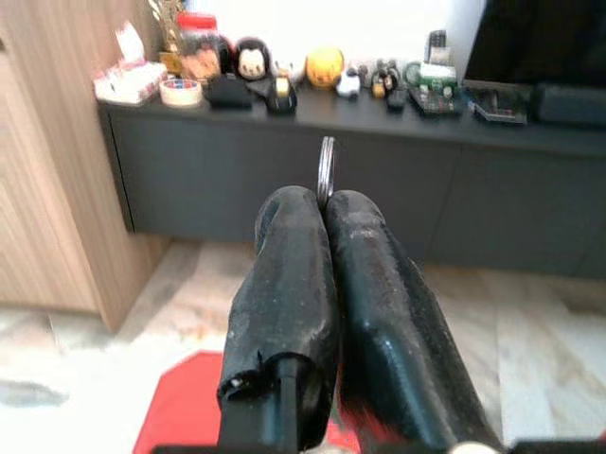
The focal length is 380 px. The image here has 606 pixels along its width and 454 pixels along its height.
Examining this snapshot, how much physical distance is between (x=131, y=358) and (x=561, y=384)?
42.25 inches

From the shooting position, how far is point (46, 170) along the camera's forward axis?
703 millimetres

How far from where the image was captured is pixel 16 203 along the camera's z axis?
0.75 metres

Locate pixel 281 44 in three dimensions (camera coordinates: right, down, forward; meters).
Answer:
(-0.060, -0.478, 1.013)

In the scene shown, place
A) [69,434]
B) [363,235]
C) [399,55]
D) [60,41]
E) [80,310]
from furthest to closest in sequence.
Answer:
[399,55]
[80,310]
[69,434]
[60,41]
[363,235]

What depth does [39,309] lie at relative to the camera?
97.3cm

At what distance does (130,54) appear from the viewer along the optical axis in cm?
81.7

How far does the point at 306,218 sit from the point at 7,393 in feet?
3.55

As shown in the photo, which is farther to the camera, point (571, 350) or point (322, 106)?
point (571, 350)

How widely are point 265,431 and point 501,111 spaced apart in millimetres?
1017

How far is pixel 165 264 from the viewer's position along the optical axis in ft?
4.02

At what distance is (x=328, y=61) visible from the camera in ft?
3.28

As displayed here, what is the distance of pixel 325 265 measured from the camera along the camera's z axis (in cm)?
6.1

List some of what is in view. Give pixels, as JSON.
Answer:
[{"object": "thin silver key ring", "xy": [326, 168]}]

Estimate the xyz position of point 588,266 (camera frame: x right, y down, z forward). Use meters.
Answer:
(0.713, 0.109, 0.945)

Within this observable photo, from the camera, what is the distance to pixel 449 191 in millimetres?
867

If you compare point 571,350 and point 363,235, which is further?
point 571,350

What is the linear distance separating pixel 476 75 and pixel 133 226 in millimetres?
963
